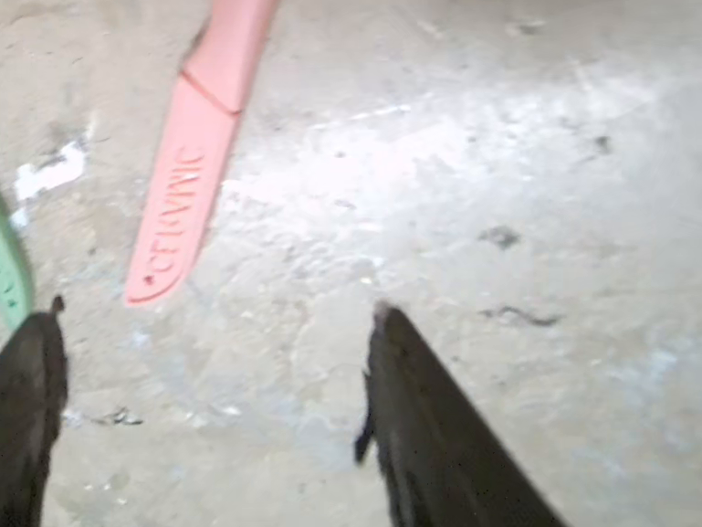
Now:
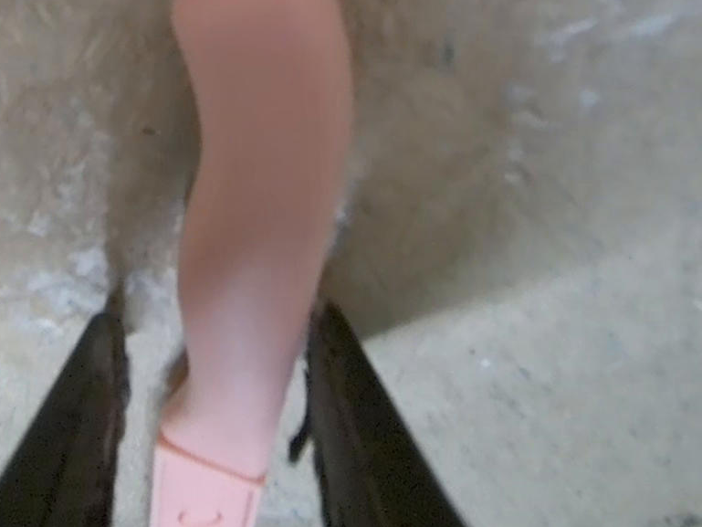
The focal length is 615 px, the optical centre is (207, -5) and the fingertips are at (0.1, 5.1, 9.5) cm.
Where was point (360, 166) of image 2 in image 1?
out of view
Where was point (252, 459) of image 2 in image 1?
[233, 92]
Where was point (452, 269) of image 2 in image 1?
out of view
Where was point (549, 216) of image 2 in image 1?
out of view
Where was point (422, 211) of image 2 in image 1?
out of view
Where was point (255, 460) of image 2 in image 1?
[235, 94]
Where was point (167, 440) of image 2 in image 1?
[185, 71]
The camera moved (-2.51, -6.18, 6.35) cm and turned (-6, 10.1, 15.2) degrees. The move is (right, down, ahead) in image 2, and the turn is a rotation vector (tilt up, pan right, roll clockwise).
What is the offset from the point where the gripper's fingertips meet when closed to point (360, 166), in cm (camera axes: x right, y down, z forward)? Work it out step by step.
Same point in image 1: out of view, so can't triangulate
Depth by eye: about 8.0 cm
Right of the camera = (x - centre x) * depth / focal length = (360 - 207) * 8.0 / 615 = 2.0 cm
Down from the camera = (y - centre y) * depth / focal length = (166 - (-5)) * 8.0 / 615 = 2.2 cm
Offset = (right, down, depth) - fingertips = (2.0, 2.2, 8.0) - (0.1, 5.1, 9.5) = (1.9, -2.9, -1.5) cm
Between the fingers? no
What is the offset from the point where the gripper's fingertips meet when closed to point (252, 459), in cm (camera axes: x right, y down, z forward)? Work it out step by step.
Same point in image 1: (233, 92)
Lens distortion: small
Without the rotation = (233, 92) rotated by (6, -10.1, -15.2) degrees = (142, 32)
Shift in y = 32 - 459 = -427 px
Pixels from centre = 32 - (-5) = 37 px
Depth = (focal length * move down - pixels from centre * move ahead) / shift = (615 * (-6.18) - 37 * 6.35) / (-427) = (-3800.7 - 234.95) / (-427) = -4035.65 / (-427) = 9.5 cm
Right of the camera: about 0.7 cm
Down from the camera: about 6.7 cm
Offset = (right, down, depth) - fingertips = (0.7, 6.7, 9.5) - (0.1, 5.1, 9.5) = (0.6, 1.6, 0.0) cm
Between the fingers? maybe
